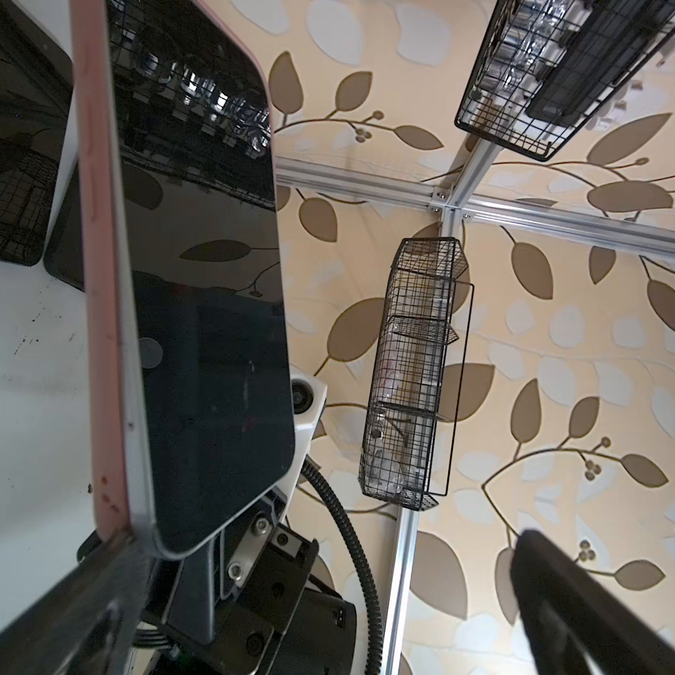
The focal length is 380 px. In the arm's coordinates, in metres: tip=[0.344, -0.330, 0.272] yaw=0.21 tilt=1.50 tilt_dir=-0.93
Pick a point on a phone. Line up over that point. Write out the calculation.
Phone: at (14, 73)
Spot straight below the gripper: (173, 531)
Gap right in the picture: about 0.173 m (measured in the arm's xy plane; from this camera angle, the point appears left of the landing spot)
Gap up in the picture: about -0.157 m (measured in the arm's xy plane; from this camera angle, the point appears above the landing spot)
Picture right, in the arm's axes = (cos(yaw), sin(yaw)) = (cos(0.21), sin(0.21)) = (0.978, 0.208)
Picture up, in the arm's axes = (-sin(yaw), cos(yaw)) = (-0.208, 0.978)
Move = gap right * picture right + gap up * picture up = 0.173 * (0.978, 0.208) + (-0.157) * (-0.208, 0.978) = (0.202, -0.118) m
Target = tip + move = (0.344, -0.330) + (0.202, -0.118) = (0.546, -0.448) m
Distance to move = sqrt(0.202^2 + (-0.118)^2) = 0.234 m
Lined up to begin with (within 0.02 m)? 0.234 >= 0.02, so no
